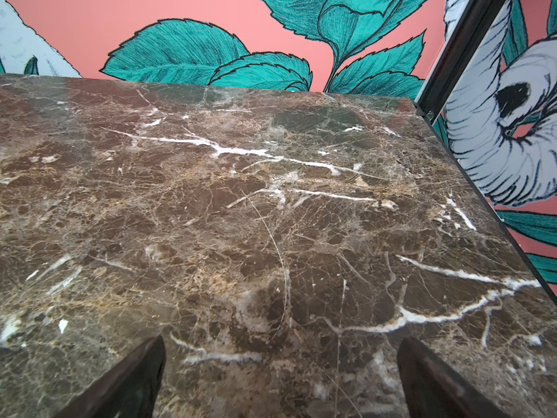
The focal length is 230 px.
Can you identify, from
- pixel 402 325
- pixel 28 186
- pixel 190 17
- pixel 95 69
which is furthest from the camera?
pixel 95 69

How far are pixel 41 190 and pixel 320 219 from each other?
0.844 feet

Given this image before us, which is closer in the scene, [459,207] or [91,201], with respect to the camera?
[91,201]

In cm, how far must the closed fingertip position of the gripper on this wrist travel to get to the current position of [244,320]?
7.3

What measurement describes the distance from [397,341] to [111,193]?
26.3cm

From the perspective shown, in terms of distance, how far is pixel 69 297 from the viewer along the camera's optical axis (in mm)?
161

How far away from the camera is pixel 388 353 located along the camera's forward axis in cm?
15.3

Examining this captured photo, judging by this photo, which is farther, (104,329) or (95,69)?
(95,69)

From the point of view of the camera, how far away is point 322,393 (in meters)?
0.14

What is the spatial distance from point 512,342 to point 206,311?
0.22 m

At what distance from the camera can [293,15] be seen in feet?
1.09

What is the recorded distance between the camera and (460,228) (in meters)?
0.22

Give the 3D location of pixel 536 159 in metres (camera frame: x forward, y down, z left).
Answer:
(0.265, -0.052, -0.292)

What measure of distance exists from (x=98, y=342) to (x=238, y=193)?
5.70 inches

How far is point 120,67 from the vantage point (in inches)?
14.49

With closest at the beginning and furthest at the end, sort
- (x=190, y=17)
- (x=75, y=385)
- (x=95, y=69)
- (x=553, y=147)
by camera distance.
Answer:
(x=75, y=385), (x=553, y=147), (x=190, y=17), (x=95, y=69)

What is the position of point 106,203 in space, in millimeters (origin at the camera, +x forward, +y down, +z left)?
(212, -4, 155)

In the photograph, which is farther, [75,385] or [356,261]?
[356,261]

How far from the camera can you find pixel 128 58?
0.36 m

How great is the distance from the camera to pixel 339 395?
0.14 m

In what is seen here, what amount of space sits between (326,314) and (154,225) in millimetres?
156

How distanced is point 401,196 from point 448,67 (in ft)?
0.87

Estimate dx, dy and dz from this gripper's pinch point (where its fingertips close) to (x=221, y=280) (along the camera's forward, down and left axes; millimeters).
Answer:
(83, -2, 42)

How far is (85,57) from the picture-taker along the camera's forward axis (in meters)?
0.36

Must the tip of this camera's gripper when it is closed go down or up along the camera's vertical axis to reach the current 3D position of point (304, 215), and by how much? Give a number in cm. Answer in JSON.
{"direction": "up", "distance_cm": 4.6}

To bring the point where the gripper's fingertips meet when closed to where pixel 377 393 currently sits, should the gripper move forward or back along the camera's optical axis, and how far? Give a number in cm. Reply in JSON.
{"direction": "forward", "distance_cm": 4.6}

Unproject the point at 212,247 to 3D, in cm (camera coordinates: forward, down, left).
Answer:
(19.2, 3.0, 5.4)
